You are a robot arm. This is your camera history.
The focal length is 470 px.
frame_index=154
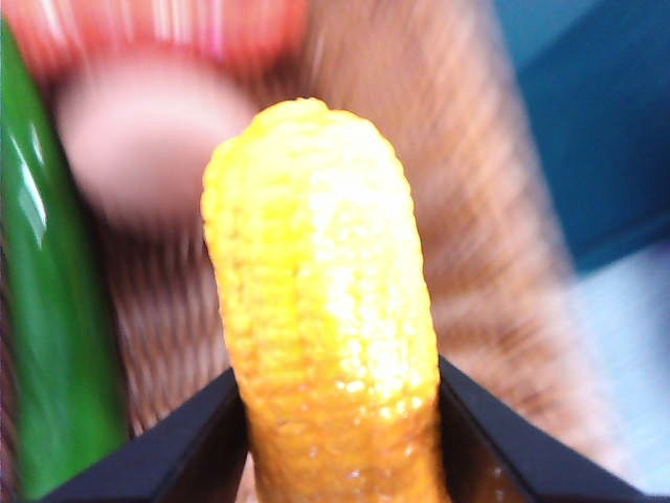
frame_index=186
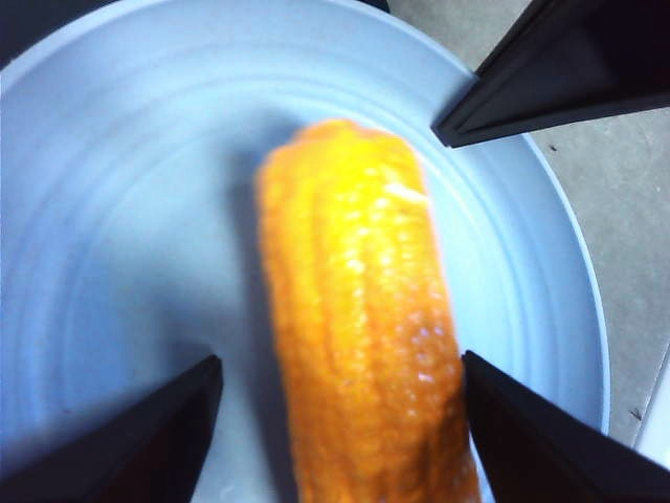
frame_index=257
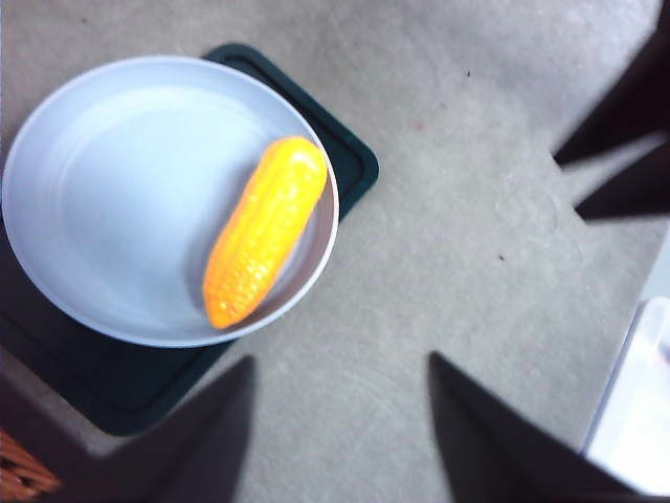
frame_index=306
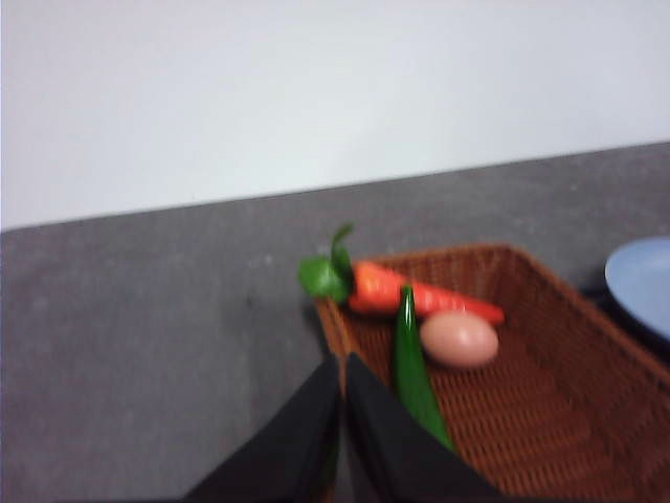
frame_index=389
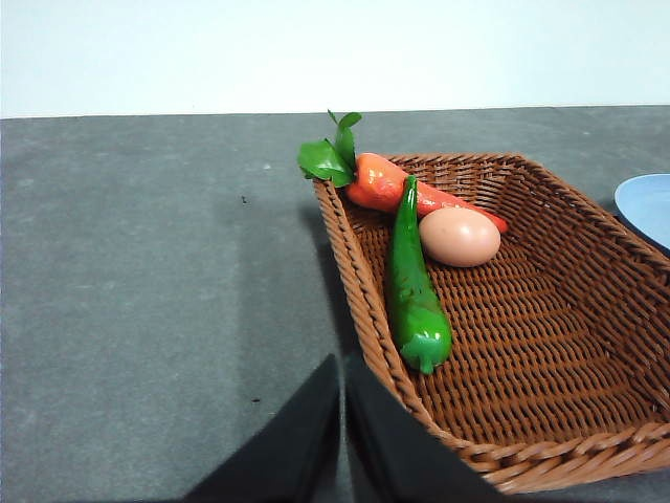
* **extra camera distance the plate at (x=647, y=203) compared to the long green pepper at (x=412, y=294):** 18 cm
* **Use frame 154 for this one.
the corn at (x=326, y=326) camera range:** 8 cm
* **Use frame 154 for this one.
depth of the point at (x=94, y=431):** 15 cm
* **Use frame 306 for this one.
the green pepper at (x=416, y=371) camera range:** 34 cm
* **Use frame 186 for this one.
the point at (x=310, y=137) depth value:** 12 cm
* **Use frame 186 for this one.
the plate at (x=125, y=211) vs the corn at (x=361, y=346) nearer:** the corn
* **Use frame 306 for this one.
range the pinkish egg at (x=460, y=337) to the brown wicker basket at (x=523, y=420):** 7 cm
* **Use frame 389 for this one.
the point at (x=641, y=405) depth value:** 26 cm
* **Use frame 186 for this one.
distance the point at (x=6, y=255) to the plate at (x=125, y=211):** 3 cm
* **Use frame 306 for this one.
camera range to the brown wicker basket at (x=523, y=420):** 33 cm
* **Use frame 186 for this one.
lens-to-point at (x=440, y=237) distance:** 18 cm
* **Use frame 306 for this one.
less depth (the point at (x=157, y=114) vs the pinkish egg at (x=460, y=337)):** the pinkish egg at (x=460, y=337)
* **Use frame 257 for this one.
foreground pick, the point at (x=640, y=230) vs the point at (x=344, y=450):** the point at (x=344, y=450)
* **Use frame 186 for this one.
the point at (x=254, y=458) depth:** 14 cm
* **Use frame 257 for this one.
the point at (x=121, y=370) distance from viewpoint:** 28 cm
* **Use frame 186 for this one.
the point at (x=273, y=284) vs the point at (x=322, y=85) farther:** the point at (x=322, y=85)
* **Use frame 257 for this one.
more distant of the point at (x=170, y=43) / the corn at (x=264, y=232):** the point at (x=170, y=43)
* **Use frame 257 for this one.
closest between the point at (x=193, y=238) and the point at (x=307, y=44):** the point at (x=193, y=238)
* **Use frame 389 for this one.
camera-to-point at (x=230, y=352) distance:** 29 cm
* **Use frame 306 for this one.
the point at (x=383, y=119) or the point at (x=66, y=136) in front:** the point at (x=66, y=136)
